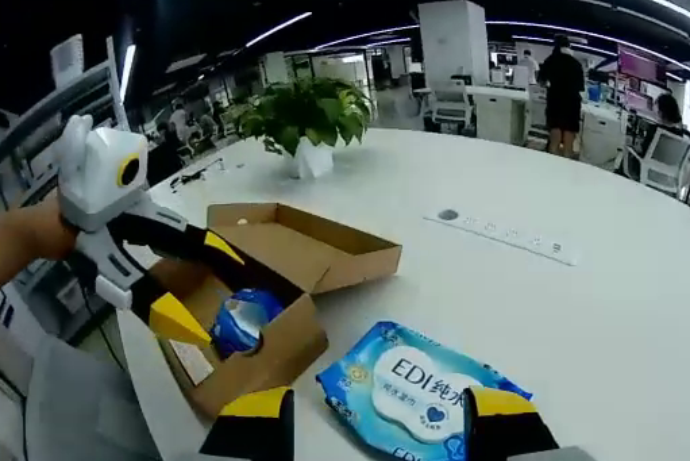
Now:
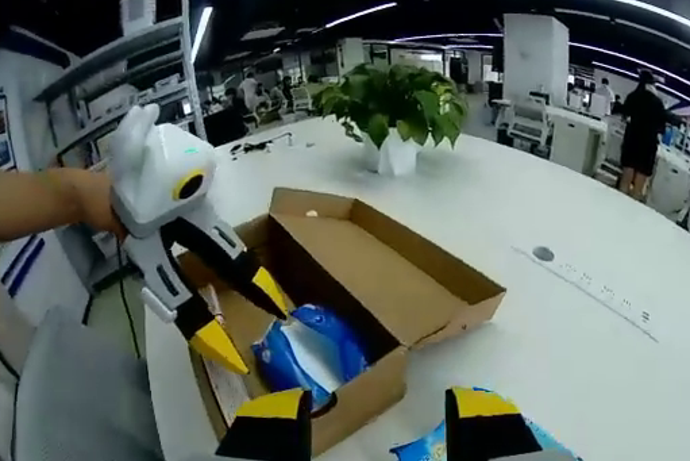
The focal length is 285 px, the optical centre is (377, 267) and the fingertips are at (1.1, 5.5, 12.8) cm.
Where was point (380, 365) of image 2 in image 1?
[291, 310]
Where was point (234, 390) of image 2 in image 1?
[196, 358]
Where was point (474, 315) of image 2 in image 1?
[373, 269]
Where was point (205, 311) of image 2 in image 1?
[158, 286]
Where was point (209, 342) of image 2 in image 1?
[166, 313]
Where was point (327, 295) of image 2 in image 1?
[259, 280]
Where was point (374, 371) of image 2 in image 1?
[287, 314]
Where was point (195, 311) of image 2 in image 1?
[148, 287]
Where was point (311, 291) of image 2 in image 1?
[247, 280]
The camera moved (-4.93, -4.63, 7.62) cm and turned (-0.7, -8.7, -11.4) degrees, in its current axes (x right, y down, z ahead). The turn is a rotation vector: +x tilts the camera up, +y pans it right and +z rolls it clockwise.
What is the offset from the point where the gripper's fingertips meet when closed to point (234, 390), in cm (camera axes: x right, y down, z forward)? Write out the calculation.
In image 1: (196, 358)
Lens distortion: too large to triangulate
Depth ≈ 20.0 cm
Right of the camera ≈ -11.9 cm
Down from the camera ≈ 10.3 cm
From the fingertips = (right, down, depth) − fingertips = (-11.9, 10.3, 20.0) − (1.1, 5.5, 12.8) = (-13.0, 4.8, 7.2) cm
Between the fingers? no
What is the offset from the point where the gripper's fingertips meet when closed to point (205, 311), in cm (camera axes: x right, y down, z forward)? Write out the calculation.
In image 1: (158, 286)
Lens distortion: too large to triangulate
Depth ≈ 17.9 cm
Right of the camera ≈ -12.5 cm
Down from the camera ≈ 3.3 cm
From the fingertips = (right, down, depth) − fingertips = (-12.5, 3.3, 17.9) − (1.1, 5.5, 12.8) = (-13.6, -2.2, 5.1) cm
Between the fingers? no
